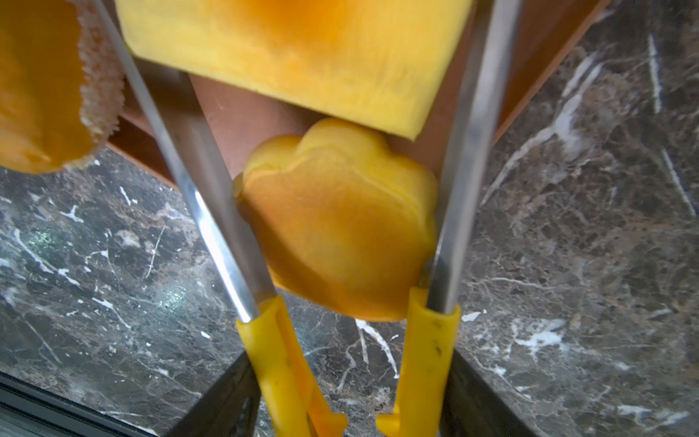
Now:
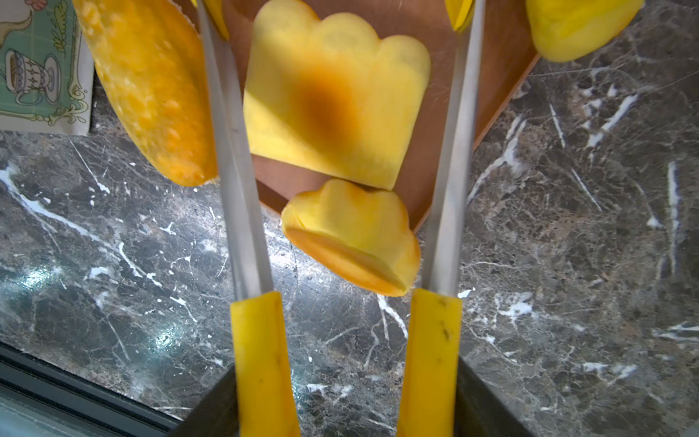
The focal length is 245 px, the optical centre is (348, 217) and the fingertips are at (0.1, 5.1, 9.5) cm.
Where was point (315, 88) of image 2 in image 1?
out of view
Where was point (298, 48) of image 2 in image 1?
out of view
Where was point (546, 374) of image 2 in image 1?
[567, 413]
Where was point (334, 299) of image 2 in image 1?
[297, 312]
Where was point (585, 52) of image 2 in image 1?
out of view
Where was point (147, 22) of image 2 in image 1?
out of view
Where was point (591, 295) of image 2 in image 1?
[650, 328]
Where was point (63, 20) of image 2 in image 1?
out of view
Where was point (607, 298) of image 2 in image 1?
[671, 333]
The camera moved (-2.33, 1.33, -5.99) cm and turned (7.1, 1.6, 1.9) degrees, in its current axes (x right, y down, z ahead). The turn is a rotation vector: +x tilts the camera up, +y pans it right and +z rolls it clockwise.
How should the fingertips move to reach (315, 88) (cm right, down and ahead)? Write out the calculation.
In image 1: out of view, so can't triangulate
Estimated depth ≈ 14.0 cm
Right of the camera ≈ -1.9 cm
Down from the camera ≈ -6.9 cm
Offset = (right, down, depth) - fingertips = (-1.9, -6.9, 14.0) - (0.1, 5.1, 9.5) = (-2.0, -12.0, 4.5) cm
Would closing now pinch that exact spot? no
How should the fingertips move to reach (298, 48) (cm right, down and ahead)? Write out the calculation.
In image 1: out of view, so can't triangulate
Estimated depth ≈ 13.6 cm
Right of the camera ≈ -2.8 cm
Down from the camera ≈ -8.8 cm
Offset = (right, down, depth) - fingertips = (-2.8, -8.8, 13.6) - (0.1, 5.1, 9.5) = (-2.9, -13.9, 4.1) cm
Would closing now pinch that exact spot? no
